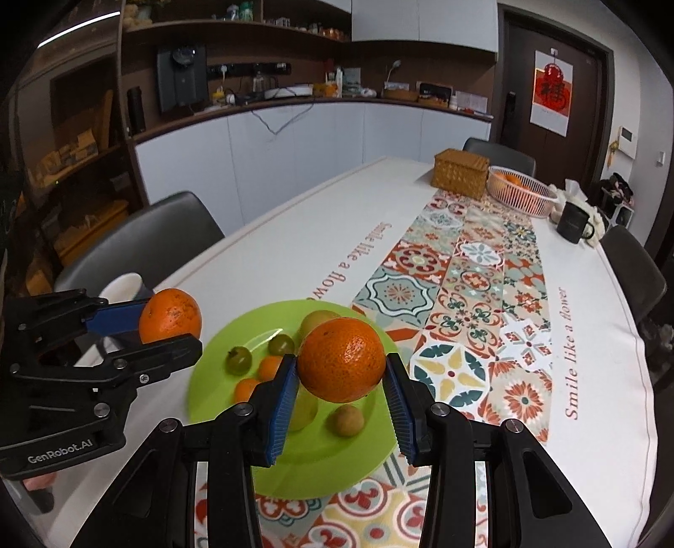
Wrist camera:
From the surface at (x=427, y=442), how far is the surface at (x=543, y=384) in inches? Roughly is fine. Just the number.
11
Note to self: check how much farther the surface at (x=299, y=419) is from the camera than the surface at (x=427, y=442). (in inches) Roughly is fine. Just the number.
5
How far away from the viewer does the surface at (x=200, y=474) sit in inches? Roughly is fine. Just the number.
7
distance camera the surface at (x=238, y=81)
(in inches) Roughly is fine. Just the number.
41
Does the gap between the lens and the surface at (x=407, y=131) exceed 30 inches? (yes/no)
yes
Distance from the surface at (x=369, y=258) to the surface at (x=407, y=131) in inches? Roughly is fine. Just the number.
62
camera to the surface at (x=369, y=258) distance pls
(in inches) Roughly is fine. Just the number.
16
